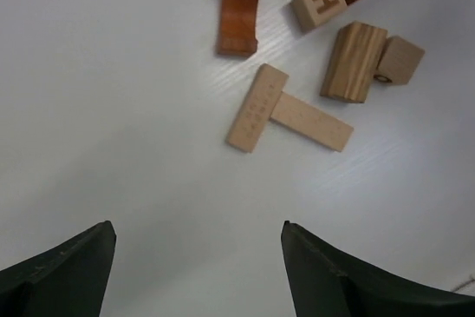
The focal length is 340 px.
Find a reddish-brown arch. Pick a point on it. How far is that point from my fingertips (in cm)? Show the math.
Where the fingertips would meet: at (195, 229), depth ≈ 14.9 cm
Reddish-brown arch: at (238, 17), depth ≈ 27.6 cm
Forward = object depth − fingertip depth = 27.6 − 14.9 = 12.7 cm
Right of the fingertips ≈ 2.9 cm
Down from the fingertips ≈ -15.7 cm
Distance = √(forward² + right² + down²) = √(12.7² + 2.9² + (-15.7)²) = 20.4 cm
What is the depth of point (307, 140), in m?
0.315
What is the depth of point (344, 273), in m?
0.086
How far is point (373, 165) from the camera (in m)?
0.323
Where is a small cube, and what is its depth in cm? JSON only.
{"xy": [400, 59], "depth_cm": 27.5}
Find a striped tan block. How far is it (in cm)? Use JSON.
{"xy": [353, 61], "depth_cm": 27.3}
